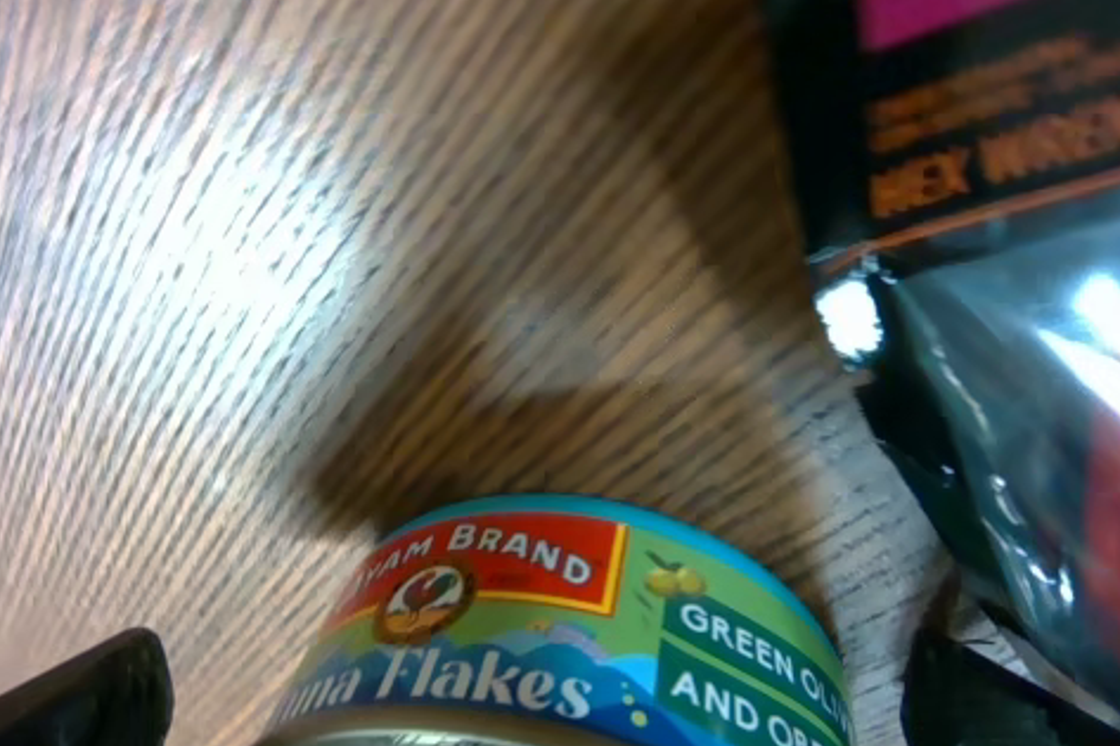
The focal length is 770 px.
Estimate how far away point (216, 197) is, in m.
0.083
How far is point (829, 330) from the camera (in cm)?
7.0
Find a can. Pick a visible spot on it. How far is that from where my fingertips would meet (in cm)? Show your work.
Where the fingertips would meet: at (535, 668), depth ≈ 9.5 cm
Can: at (569, 661), depth ≈ 7.3 cm
Forward = object depth - fingertip depth = 7.3 - 9.5 = -2.2 cm
Right of the fingertips ≈ 0.3 cm
Down from the fingertips ≈ -0.9 cm
Straight-line distance = sqrt(forward^2 + right^2 + down^2) = sqrt((-2.2)^2 + 0.3^2 + (-0.9)^2) = 2.4 cm
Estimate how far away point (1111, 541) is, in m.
0.066
